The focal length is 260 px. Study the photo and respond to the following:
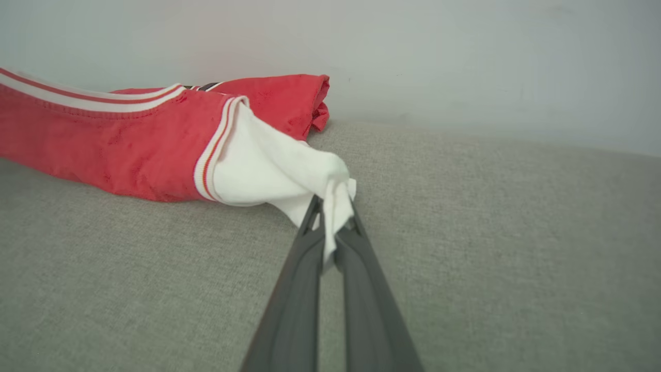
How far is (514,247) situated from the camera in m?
0.16

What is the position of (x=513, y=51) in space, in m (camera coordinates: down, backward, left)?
(-0.158, -0.294, -0.222)

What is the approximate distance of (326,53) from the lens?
1.130ft

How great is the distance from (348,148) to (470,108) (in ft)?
0.79

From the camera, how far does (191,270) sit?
0.15m

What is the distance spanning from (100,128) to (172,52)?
24.6 cm

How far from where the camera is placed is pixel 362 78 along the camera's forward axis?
0.36m

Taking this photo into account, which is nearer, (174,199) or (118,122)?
(174,199)

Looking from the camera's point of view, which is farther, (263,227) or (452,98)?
(452,98)

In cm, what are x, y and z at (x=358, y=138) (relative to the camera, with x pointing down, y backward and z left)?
(-4.2, -23.8, -2.7)

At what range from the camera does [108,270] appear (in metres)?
0.15

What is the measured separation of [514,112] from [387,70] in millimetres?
189

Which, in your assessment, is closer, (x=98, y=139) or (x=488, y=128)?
(x=98, y=139)

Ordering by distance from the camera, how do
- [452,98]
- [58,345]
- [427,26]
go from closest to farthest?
[58,345], [427,26], [452,98]

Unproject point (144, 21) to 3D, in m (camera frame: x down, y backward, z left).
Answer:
(-0.240, -0.362, 0.276)

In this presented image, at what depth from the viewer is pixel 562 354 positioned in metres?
0.12

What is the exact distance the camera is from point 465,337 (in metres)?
0.12

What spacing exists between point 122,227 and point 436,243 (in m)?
0.21

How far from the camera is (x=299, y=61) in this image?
1.186 ft

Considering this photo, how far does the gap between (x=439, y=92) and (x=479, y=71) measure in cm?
5.4

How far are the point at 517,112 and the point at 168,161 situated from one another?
1.392 feet

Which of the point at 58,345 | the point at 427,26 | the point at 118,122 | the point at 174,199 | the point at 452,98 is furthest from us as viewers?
the point at 452,98

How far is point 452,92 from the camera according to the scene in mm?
348
